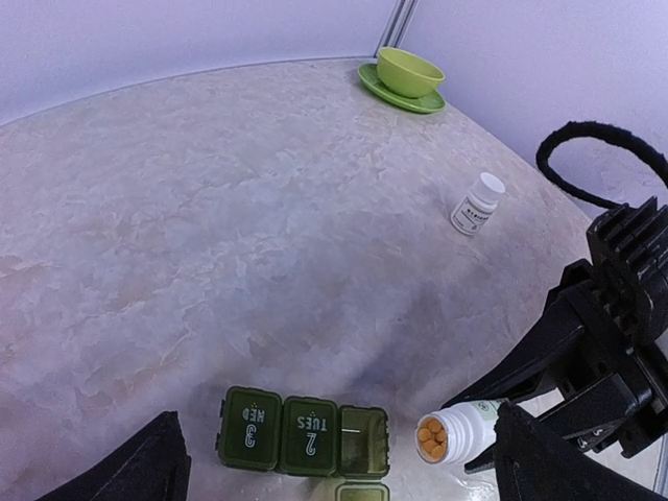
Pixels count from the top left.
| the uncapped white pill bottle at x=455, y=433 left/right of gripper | right |
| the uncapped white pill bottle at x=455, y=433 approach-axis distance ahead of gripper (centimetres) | 2.2 |
